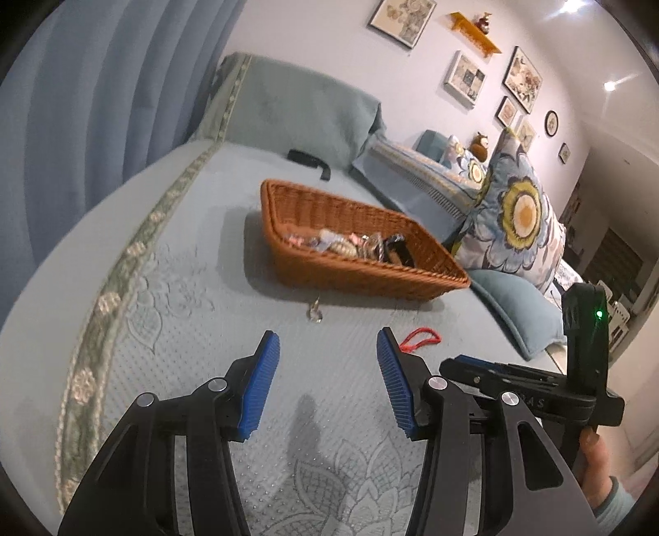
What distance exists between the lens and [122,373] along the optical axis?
0.12 meters

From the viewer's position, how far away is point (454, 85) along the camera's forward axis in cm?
112.0

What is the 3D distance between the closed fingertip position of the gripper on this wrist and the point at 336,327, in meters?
0.12

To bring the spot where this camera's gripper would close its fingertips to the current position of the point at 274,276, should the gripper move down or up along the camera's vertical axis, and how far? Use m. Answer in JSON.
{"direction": "up", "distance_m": 0.031}

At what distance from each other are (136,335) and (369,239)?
30.1cm

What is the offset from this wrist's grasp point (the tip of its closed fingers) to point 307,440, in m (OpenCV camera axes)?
(-0.015, 0.077, 0.013)

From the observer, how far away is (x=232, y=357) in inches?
6.92

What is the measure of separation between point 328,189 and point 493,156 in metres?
0.46

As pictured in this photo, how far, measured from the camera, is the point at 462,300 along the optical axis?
1.398 ft

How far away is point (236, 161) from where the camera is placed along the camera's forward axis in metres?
0.64

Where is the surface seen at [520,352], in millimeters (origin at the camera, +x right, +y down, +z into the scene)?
(385, 160, 384)

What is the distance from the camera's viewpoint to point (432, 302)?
0.36 metres

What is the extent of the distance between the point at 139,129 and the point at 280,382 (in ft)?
2.23

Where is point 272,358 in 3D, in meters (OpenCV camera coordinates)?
(-0.026, 0.039, 0.110)

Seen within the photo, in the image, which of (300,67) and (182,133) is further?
(300,67)

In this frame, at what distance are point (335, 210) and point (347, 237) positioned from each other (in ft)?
0.15

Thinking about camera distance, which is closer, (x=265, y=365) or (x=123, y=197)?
(x=265, y=365)

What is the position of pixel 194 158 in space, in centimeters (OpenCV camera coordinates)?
(-36.4, -30.9, 56.6)

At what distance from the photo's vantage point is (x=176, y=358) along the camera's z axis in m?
0.15

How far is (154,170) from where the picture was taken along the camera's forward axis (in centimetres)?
43.8

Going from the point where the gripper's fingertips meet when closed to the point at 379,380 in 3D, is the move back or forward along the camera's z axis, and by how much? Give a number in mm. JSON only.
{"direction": "forward", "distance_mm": 77}

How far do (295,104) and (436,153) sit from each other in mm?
847

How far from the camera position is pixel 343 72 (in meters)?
1.01

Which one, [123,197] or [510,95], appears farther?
[510,95]

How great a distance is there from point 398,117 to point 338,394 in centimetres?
150.7

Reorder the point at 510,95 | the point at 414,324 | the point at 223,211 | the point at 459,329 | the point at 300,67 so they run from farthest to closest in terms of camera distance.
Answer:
the point at 510,95 > the point at 300,67 > the point at 223,211 > the point at 459,329 > the point at 414,324

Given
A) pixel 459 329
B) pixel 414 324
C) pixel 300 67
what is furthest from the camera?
pixel 300 67
